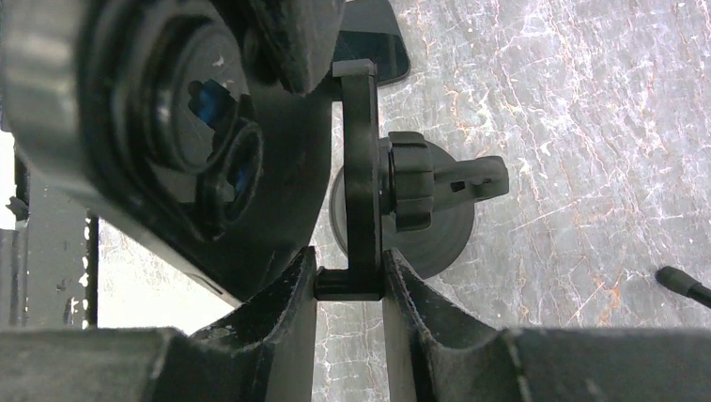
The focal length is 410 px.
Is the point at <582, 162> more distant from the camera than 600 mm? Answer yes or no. No.
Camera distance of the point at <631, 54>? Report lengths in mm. Approximately 363 mm.
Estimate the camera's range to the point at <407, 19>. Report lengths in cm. Approximately 33.7 cm.
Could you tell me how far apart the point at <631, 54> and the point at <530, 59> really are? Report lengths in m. Approximately 0.099 m.
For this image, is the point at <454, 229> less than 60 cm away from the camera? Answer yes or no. Yes.
